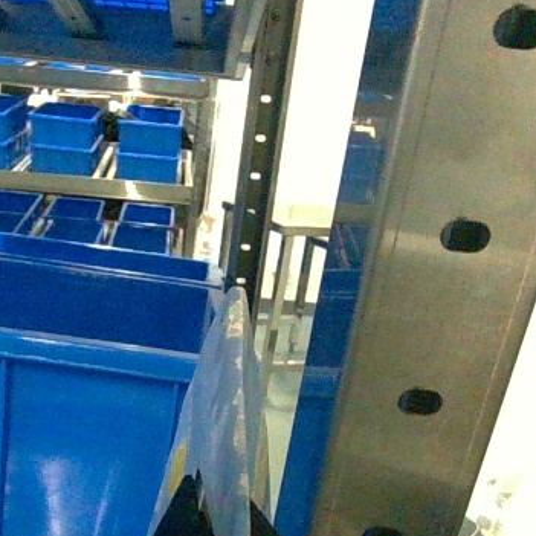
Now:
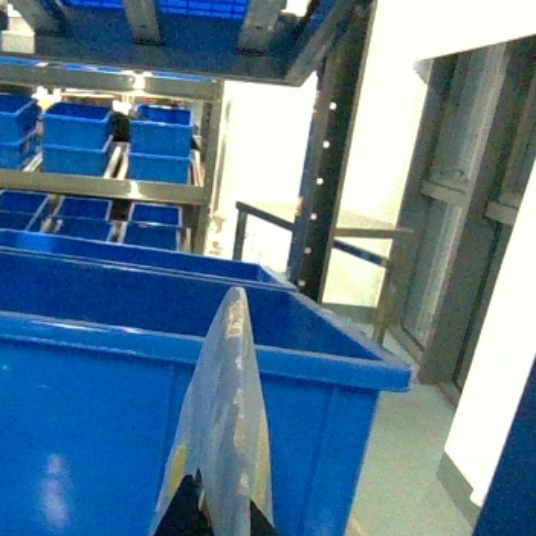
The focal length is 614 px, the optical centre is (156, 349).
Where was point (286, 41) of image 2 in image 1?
[222, 33]
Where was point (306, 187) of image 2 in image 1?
[240, 181]
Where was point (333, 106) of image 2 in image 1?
[267, 99]
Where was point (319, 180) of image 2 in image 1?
[255, 175]
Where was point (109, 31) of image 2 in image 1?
[44, 24]
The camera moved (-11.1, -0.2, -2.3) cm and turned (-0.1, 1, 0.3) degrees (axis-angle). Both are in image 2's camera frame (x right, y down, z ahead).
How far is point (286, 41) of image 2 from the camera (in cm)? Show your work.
In image 1: (222, 33)
Lens distortion: small
Without the rotation = (222, 33) rotated by (0.1, -1, -0.3) degrees = (210, 32)
Shift in x = 210 - 286 = -76 px
Pixels from centre = 210 - 156 = 54 px
Depth = (focal length * move right - pixels from centre * move ahead) / shift = (614 * (-11.1) - 54 * (-2.3)) / (-76) = (-6815.4 - (-124.2)) / (-76) = -6691.2 / (-76) = 88.0 cm
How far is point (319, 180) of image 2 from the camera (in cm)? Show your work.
In image 1: (255, 175)
Lens distortion: small
Without the rotation = (255, 175) rotated by (0.1, -1, -0.3) degrees = (243, 174)
Shift in x = 243 - 319 = -76 px
Pixels from centre = 243 - 156 = 87 px
Depth = (focal length * move right - pixels from centre * move ahead) / shift = (614 * (-11.1) - 87 * (-2.3)) / (-76) = (-6815.4 - (-200.1)) / (-76) = -6615.3 / (-76) = 87.0 cm
